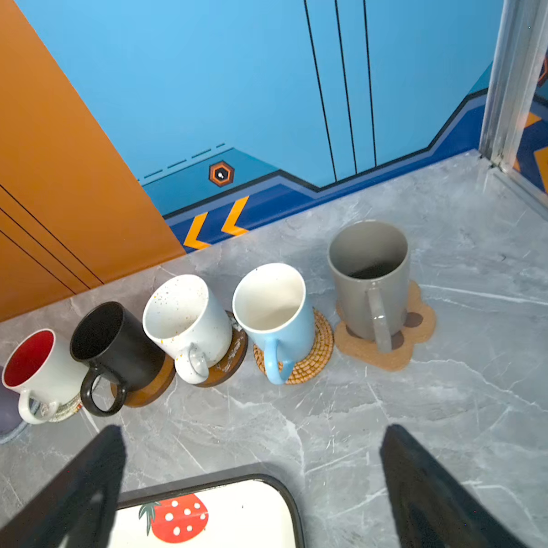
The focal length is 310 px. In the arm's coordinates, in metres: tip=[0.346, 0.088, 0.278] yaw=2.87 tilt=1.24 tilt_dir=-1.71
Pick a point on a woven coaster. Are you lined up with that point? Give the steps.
Woven coaster: pixel (308, 368)
Where the gripper would land if it went straight down: (354, 525)
Error right in the image: about -0.023 m
Error up in the image: about 0.143 m
Image right, in the arm's axes = (cos(yaw), sin(yaw)) = (cos(2.87), sin(2.87)) = (-0.963, 0.268)
Image up, in the arm's axes = (-sin(yaw), cos(yaw)) = (-0.268, -0.963)
Move = error right * image right + error up * image up = -0.023 * (-0.963, 0.268) + 0.143 * (-0.268, -0.963) = (-0.016, -0.144) m
New position = tip + move = (0.346, 0.088) + (-0.016, -0.144) = (0.330, -0.056) m
Distance to move = sqrt((-0.016)^2 + (-0.144)^2) = 0.145 m
Lined up (within 0.02 m)? 0.145 >= 0.02, so no
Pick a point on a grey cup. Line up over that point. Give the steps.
Grey cup: pixel (369, 254)
Where the gripper would land if it went straight down: (354, 525)
Error right in the image: about 0.074 m
Error up in the image: about 0.219 m
Image right, in the arm's axes = (cos(yaw), sin(yaw)) = (cos(2.87), sin(2.87)) = (-0.963, 0.268)
Image up, in the arm's axes = (-sin(yaw), cos(yaw)) = (-0.268, -0.963)
Move = error right * image right + error up * image up = 0.074 * (-0.963, 0.268) + 0.219 * (-0.268, -0.963) = (-0.130, -0.191) m
New position = tip + move = (0.346, 0.088) + (-0.130, -0.191) = (0.216, -0.103) m
Distance to move = sqrt((-0.130)^2 + (-0.191)^2) = 0.231 m
Lined up to begin with (within 0.02 m)? 0.231 >= 0.02, so no
